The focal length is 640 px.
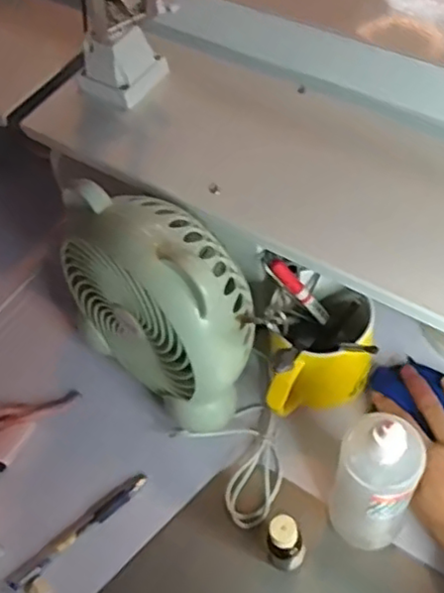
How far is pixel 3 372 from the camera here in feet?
2.239

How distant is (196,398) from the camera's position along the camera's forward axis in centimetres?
51.6

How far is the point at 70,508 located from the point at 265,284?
0.823 feet

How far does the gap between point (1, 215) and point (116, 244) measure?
0.506 metres

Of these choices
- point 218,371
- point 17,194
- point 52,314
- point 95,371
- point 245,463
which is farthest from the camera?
point 17,194

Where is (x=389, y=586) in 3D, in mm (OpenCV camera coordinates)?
(128, 220, 488)

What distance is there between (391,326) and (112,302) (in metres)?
0.265

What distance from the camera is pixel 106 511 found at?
1.807ft

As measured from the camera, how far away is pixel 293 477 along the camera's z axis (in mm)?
543

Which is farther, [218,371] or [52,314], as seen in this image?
[52,314]

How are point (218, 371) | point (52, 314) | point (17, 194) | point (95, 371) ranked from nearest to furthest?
point (218, 371)
point (95, 371)
point (52, 314)
point (17, 194)

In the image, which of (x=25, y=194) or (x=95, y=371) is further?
(x=25, y=194)

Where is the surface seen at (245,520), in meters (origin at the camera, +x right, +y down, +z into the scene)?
(0.019, 0.179, 0.523)

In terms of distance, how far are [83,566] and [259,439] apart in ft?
0.572

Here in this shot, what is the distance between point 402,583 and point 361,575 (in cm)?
3.1

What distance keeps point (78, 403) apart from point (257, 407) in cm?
16.6

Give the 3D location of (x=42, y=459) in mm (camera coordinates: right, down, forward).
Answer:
(-157, 143, 582)

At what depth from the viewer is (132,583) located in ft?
1.681

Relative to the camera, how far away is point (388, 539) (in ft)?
1.643

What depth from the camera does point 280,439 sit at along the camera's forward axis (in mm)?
552

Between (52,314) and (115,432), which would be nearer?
(115,432)

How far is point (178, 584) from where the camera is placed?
50.3 cm

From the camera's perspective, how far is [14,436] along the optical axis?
23.48 inches
